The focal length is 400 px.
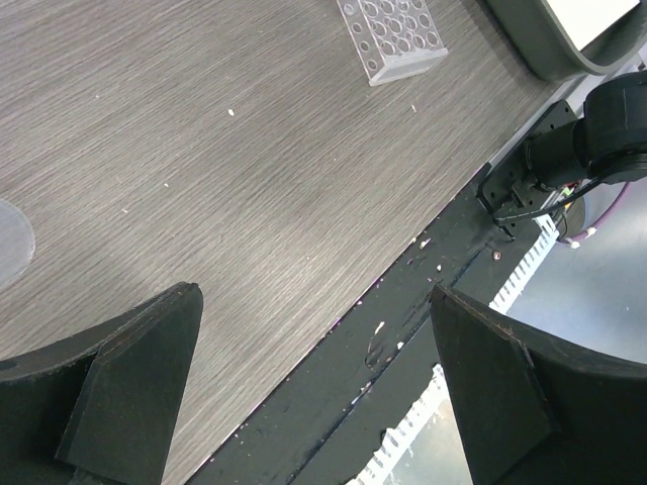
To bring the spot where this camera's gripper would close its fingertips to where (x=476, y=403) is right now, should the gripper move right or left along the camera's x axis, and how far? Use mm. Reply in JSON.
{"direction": "right", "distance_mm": 45}

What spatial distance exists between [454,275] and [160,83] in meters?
0.314

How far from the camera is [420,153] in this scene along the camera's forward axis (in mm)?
396

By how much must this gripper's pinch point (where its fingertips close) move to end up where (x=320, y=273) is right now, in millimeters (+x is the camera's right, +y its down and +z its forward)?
(0, 6, 189)

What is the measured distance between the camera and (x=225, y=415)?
0.293 metres

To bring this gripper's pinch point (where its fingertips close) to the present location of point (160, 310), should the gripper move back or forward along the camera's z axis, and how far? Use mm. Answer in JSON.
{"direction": "back", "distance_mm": 37}

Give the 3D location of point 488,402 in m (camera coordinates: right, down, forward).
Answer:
(0.042, 0.040, 0.100)

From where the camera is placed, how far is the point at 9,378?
62 mm

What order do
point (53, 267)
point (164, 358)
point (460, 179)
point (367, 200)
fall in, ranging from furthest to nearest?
1. point (460, 179)
2. point (367, 200)
3. point (53, 267)
4. point (164, 358)

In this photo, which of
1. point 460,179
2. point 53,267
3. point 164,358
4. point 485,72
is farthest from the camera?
point 485,72

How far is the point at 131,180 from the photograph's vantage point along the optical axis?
0.939 ft

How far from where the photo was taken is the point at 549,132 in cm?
42.1

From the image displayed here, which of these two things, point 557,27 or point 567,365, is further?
point 557,27

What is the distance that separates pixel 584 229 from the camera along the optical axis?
1.568 ft

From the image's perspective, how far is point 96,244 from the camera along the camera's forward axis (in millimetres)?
272

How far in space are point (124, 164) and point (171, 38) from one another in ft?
0.359

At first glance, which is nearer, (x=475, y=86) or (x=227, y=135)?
(x=227, y=135)

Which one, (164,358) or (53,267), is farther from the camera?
(53,267)

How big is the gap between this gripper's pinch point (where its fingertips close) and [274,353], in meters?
0.181

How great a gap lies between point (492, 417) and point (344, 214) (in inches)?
10.48

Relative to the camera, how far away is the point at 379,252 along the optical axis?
1.195ft

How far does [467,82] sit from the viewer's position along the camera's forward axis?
436mm

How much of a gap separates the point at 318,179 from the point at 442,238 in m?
0.141

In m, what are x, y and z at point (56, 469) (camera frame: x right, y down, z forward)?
(-0.049, 0.041, 0.071)

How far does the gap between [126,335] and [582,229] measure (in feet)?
1.761

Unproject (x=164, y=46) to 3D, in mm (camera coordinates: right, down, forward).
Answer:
(-125, -154, 307)

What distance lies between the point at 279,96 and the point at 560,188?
346 millimetres
